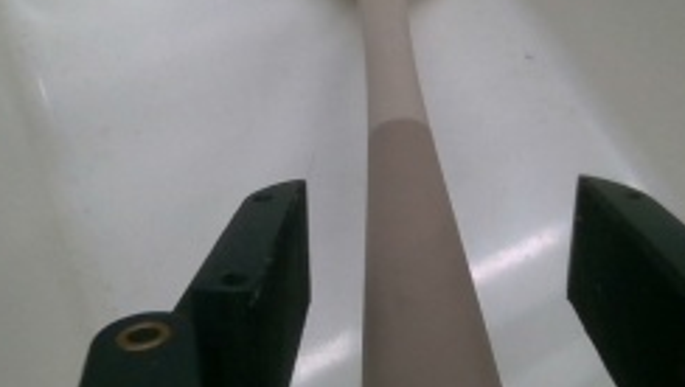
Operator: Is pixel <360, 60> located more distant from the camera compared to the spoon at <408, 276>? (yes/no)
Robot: Yes.
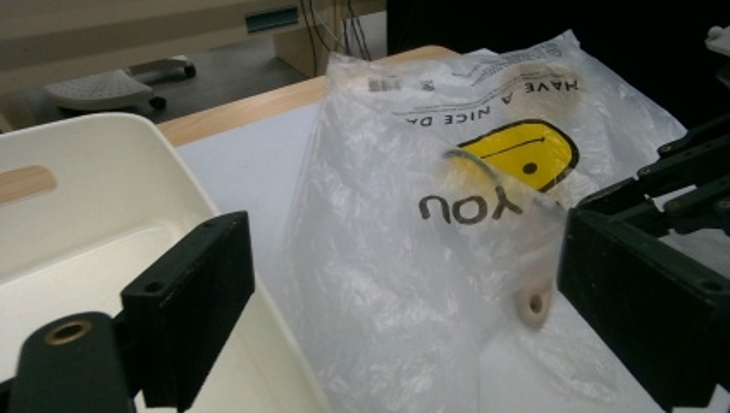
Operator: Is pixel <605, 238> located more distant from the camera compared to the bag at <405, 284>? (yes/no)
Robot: No.
